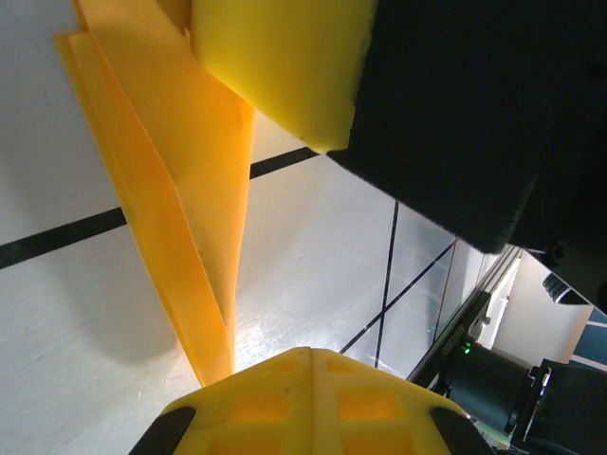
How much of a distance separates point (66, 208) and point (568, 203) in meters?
0.09

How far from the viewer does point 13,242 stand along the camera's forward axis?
0.199 feet

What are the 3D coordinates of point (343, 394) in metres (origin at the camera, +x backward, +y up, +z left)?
(-0.070, -0.031, -0.008)

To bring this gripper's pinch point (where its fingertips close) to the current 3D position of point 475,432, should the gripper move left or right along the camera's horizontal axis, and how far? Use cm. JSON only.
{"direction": "right", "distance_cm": 2.6}

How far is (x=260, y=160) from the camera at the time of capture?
0.10 m

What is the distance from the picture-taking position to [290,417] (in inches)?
2.42

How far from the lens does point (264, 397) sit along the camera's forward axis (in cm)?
7.2

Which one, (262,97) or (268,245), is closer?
(262,97)

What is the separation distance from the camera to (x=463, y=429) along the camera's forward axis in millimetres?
58

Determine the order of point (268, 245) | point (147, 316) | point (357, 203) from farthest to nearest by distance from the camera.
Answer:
1. point (357, 203)
2. point (268, 245)
3. point (147, 316)

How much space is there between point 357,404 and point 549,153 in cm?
5.6

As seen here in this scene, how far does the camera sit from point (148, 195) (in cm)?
7.5

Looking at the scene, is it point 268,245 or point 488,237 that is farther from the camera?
point 268,245

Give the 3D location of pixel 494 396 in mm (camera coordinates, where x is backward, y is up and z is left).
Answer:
(-309, -139, -160)

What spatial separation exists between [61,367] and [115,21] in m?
0.07

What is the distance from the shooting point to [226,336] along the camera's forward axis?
10.6 centimetres

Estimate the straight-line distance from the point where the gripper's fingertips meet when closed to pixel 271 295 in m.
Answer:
0.03

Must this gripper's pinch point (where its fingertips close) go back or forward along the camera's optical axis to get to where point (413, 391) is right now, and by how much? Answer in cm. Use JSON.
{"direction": "back", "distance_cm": 2.4}

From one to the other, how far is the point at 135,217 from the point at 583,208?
0.09 meters

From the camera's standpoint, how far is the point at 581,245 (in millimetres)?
69

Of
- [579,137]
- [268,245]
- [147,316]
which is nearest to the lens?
[579,137]

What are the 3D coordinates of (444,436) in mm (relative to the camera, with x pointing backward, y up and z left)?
(-56, -31, -22)

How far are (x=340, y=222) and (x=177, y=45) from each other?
0.08 metres

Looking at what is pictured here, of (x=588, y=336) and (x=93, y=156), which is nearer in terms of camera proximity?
(x=93, y=156)

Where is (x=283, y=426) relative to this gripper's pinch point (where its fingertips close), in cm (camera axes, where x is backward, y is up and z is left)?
(3.4, 0.3, 0.4)

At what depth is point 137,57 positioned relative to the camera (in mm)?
65

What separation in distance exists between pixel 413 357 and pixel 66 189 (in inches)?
10.46
